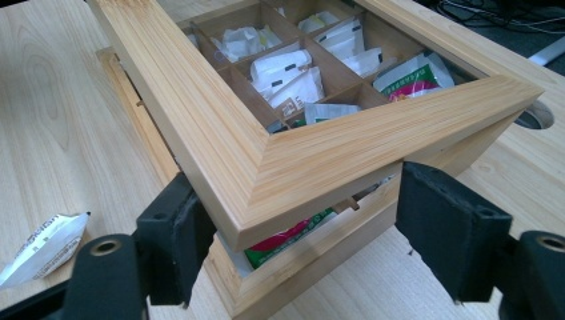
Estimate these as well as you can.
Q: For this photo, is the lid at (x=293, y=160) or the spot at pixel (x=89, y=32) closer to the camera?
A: The lid at (x=293, y=160) is nearer.
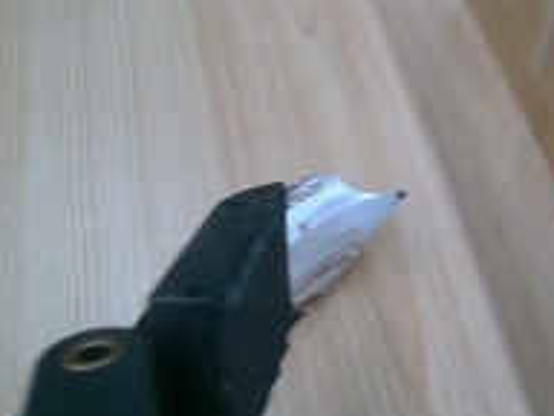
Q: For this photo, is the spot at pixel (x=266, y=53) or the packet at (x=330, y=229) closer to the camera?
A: The packet at (x=330, y=229) is nearer.
